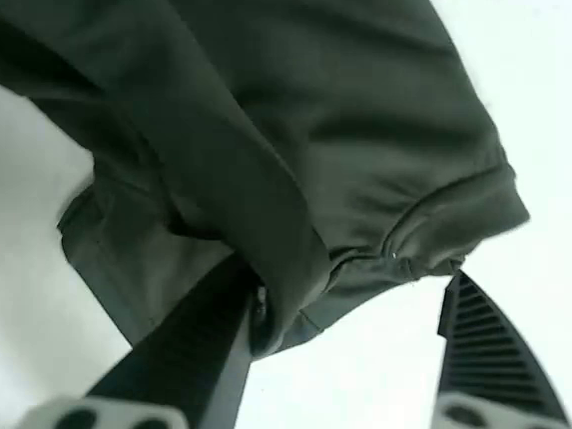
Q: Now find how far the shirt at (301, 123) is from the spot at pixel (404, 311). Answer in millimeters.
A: Approx. 116 mm
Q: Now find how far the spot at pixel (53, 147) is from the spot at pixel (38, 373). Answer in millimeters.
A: Approx. 131 mm
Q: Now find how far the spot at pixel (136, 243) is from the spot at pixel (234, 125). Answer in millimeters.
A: Approx. 79 mm
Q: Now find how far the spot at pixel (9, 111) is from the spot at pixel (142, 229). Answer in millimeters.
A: Approx. 75 mm
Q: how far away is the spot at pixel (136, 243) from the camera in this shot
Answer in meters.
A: Approx. 0.214 m
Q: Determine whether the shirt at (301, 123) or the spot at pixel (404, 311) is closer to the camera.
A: The shirt at (301, 123)
